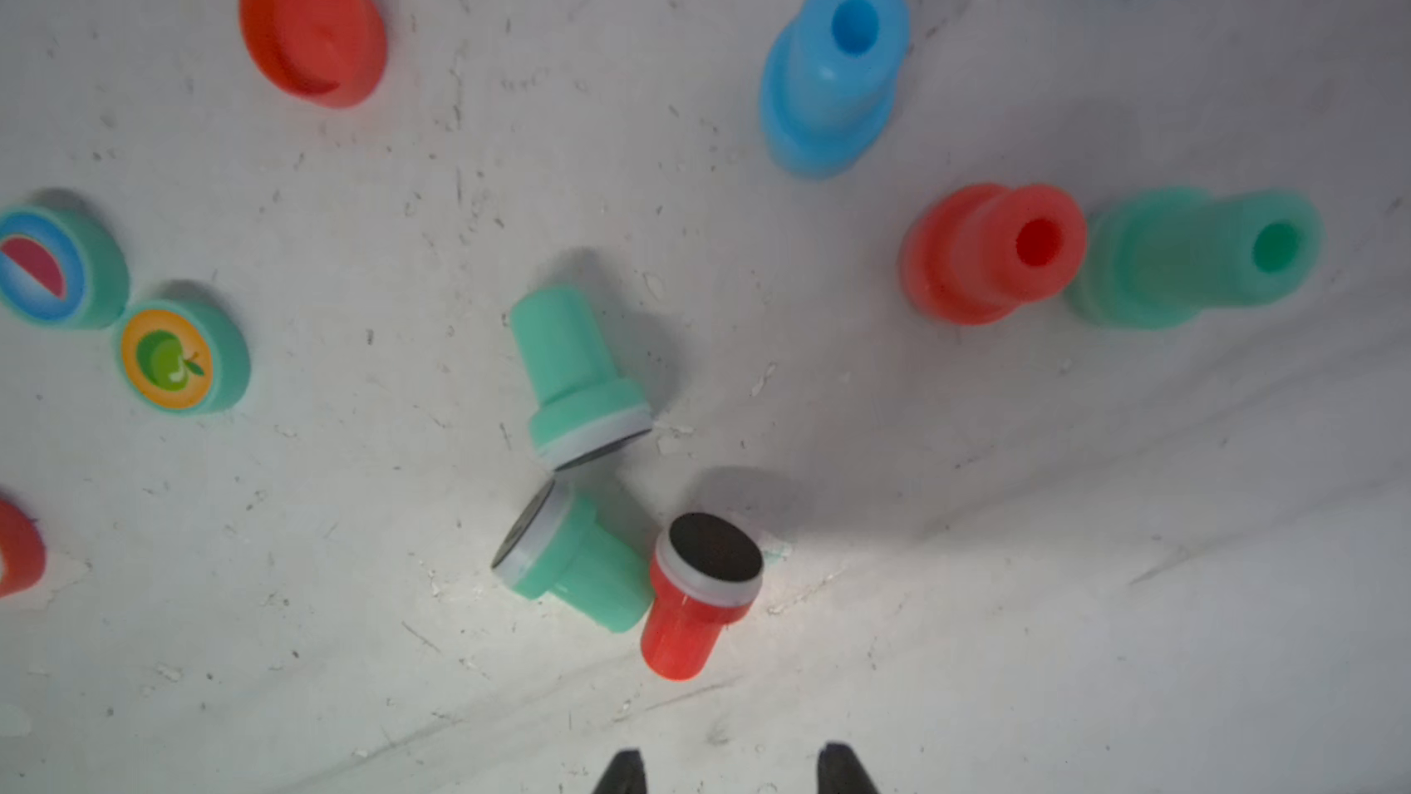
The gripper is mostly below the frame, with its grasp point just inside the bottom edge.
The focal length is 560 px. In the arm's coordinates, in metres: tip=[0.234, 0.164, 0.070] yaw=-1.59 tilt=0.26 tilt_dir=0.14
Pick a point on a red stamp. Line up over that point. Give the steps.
Red stamp: at (696, 594)
Spot straight below the gripper: (741, 613)
Gap right in the image ≈ -0.009 m
Gap up in the image ≈ 0.017 m
Image right, in the arm's axes = (cos(yaw), sin(yaw)) = (cos(-1.59), sin(-1.59)) = (-0.019, -1.000)
Image up, in the arm's axes = (-sin(yaw), cos(yaw)) = (1.000, -0.019)
Move = gap right × image right + gap up × image up = -0.009 × (-0.019, -1.000) + 0.017 × (1.000, -0.019) = (0.017, 0.009) m
New position = tip + move = (0.234, 0.164) + (0.017, 0.009) = (0.251, 0.173) m
Distance to move = √(0.017² + 0.009²) = 0.019 m
Lined up to begin with (within 0.02 m)? 0.019 < 0.02, so yes
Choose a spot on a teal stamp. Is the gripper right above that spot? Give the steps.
Teal stamp: at (575, 559)
Spot straight below the gripper: (741, 613)
Gap right in the image ≈ -0.037 m
Gap up in the image ≈ 0.022 m
Image right, in the arm's axes = (cos(yaw), sin(yaw)) = (cos(-1.59), sin(-1.59)) = (-0.019, -1.000)
Image up, in the arm's axes = (-sin(yaw), cos(yaw)) = (1.000, -0.019)
Move = gap right × image right + gap up × image up = -0.037 × (-0.019, -1.000) + 0.022 × (1.000, -0.019) = (0.023, 0.037) m
New position = tip + move = (0.234, 0.164) + (0.023, 0.037) = (0.257, 0.201) m
Distance to move = √(0.023² + 0.037²) = 0.044 m
Lined up (within 0.02 m)? 0.044 ≥ 0.02, so no
